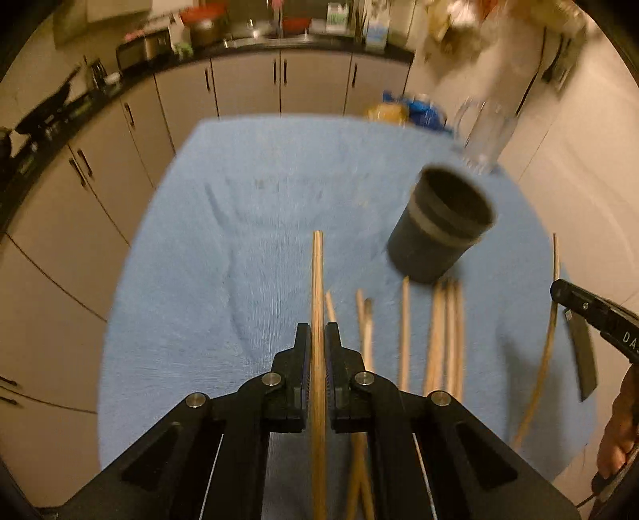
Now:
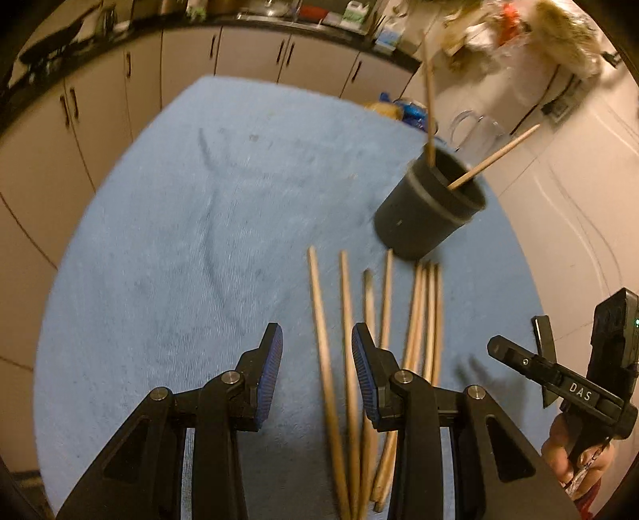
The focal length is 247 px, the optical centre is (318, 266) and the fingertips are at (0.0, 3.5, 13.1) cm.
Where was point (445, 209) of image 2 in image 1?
[450, 235]
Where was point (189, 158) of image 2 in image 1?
[201, 218]
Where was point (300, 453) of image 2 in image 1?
[329, 466]
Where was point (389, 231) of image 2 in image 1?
[404, 256]
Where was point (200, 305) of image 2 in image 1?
[233, 363]
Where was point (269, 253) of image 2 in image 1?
[289, 305]
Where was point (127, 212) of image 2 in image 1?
[155, 283]
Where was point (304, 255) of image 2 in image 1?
[322, 300]
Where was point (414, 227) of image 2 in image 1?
[423, 255]
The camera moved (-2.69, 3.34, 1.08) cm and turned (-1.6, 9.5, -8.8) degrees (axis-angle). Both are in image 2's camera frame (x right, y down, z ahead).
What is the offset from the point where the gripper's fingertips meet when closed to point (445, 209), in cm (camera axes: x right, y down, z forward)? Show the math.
In image 1: (450, 235)
Lens distortion: significant, but it mostly cancels in the depth
Corrected for the turn = (450, 235) rotated by (1.6, -9.5, 8.8) degrees = (405, 247)
Shift in x = 405 − 445 = -40 px
Pixels from centre = 405 − 318 = 87 px
Depth = (focal length × move right − pixels from centre × move ahead) ÷ shift = (247 × (-2.69) − 87 × 1.08) ÷ (-40) = (-664.43 − 93.96) ÷ (-40) = -758.39 ÷ (-40) = 19.0 cm
Right of the camera ≈ 11.2 cm
Down from the camera ≈ -5.0 cm
Offset = (right, down, depth) − fingertips = (11.2, -5.0, 19.0) − (0.0, 3.5, 13.1) = (11.2, -8.5, 5.9) cm
Would the fingertips close on that exact spot? no
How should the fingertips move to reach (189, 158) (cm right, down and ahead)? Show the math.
In image 1: (201, 218)
Lens distortion: too large to triangulate
Depth ≈ 23.3 cm
Right of the camera ≈ -14.7 cm
Down from the camera ≈ -12.3 cm
Offset = (right, down, depth) − fingertips = (-14.7, -12.3, 23.3) − (0.0, 3.5, 13.1) = (-14.7, -15.8, 10.2) cm
Would the fingertips close on that exact spot? no
